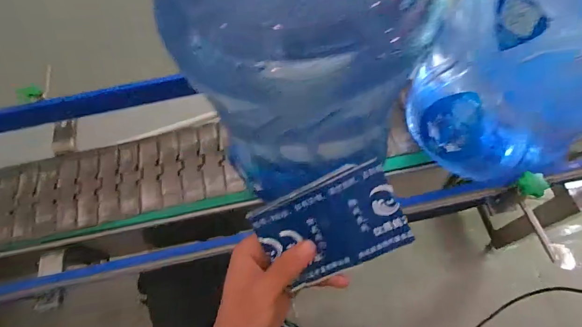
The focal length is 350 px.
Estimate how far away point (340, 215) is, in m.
0.291
